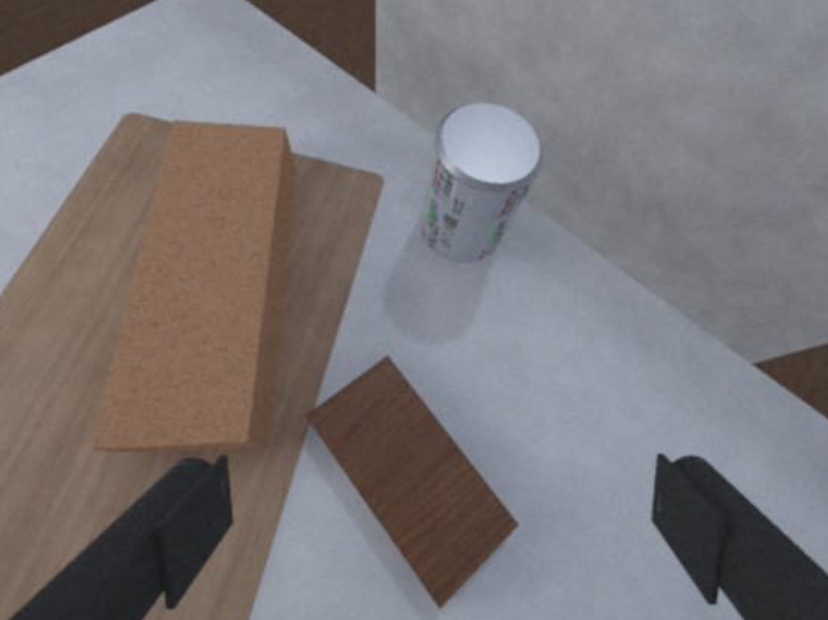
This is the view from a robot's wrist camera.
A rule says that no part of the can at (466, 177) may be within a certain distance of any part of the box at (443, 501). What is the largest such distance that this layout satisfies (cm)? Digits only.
9.9
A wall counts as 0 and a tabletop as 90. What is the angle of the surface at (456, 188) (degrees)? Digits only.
1
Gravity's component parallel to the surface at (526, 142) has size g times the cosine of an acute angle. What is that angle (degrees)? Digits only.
90
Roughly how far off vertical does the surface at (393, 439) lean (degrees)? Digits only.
90
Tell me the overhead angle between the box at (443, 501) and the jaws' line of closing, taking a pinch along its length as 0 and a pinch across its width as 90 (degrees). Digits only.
50
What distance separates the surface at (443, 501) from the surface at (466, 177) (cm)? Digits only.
20.6
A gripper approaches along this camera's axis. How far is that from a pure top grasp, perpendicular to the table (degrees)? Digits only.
20
